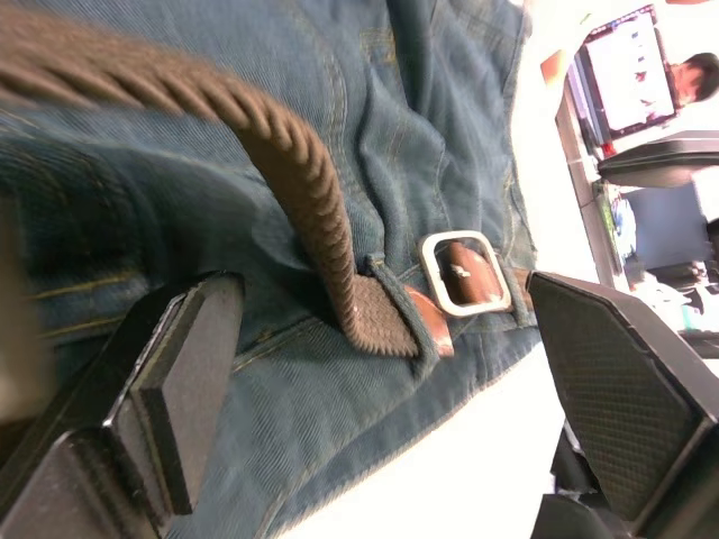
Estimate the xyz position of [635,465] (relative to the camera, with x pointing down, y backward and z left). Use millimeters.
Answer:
(30, -66, -42)

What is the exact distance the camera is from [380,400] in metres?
0.155

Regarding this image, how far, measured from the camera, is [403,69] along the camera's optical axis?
24.6 centimetres

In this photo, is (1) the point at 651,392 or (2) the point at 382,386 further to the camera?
(2) the point at 382,386

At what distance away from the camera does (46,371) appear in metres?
0.075

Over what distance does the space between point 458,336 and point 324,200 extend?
15.7 centimetres

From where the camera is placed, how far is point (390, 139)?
208 millimetres

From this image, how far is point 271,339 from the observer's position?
0.396 feet

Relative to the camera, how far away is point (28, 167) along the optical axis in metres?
0.080

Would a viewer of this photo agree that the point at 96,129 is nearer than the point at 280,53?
Yes

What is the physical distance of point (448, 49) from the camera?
301mm

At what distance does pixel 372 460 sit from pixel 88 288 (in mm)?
111

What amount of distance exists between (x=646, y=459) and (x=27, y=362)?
9.9 cm

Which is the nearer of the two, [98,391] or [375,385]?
[98,391]

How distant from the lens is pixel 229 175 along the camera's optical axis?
11.6 cm

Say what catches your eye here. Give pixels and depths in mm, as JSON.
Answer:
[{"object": "belt", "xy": [305, 202], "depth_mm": 78}]

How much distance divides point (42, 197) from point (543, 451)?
1.093 feet

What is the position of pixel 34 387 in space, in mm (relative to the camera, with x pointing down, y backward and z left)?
(20, -71, 53)
